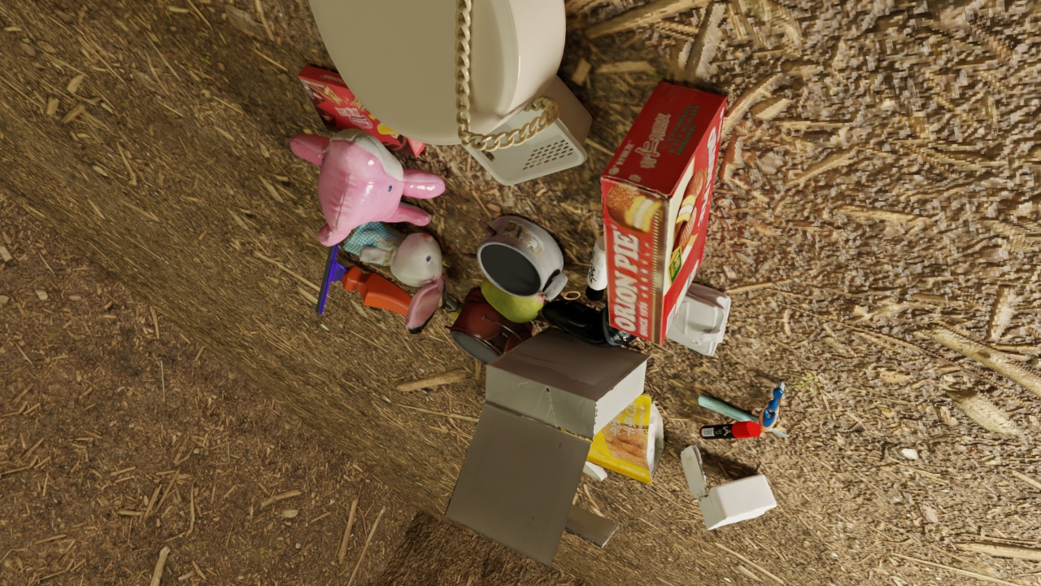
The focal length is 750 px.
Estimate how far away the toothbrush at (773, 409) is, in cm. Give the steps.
Edge pixels: (779, 382), (763, 431)
Physical span across the view ≈ 6.6 cm
Span in the image = sqrt((779 - 763)^2 + (431 - 382)^2) = 52 px
Depth = focal length * physical span / span in the image = 750 * 6.6 / 52 = 95.2 cm
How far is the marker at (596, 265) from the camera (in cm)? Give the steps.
Edge pixels: (602, 236), (595, 301)
Physical span across the view ≈ 7.6 cm
Span in the image = sqrt((602 - 595)^2 + (301 - 236)^2) = 65 px
Depth = focal length * physical span / span in the image = 750 * 7.6 / 65 = 87.7 cm
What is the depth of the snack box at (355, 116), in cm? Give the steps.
Edge pixels: (304, 66), (415, 156)
Physical span across the view ≈ 16.0 cm
Span in the image = sqrt((415 - 304)^2 + (156 - 66)^2) = 143 px
Depth = focal length * physical span / span in the image = 750 * 16.0 / 143 = 83.9 cm
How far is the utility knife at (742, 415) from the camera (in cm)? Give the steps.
Edge pixels: (697, 398), (788, 436)
Physical span across the view ≈ 13.5 cm
Span in the image = sqrt((788 - 697)^2 + (436 - 398)^2) = 99 px
Depth = focal length * physical span / span in the image = 750 * 13.5 / 99 = 102.3 cm
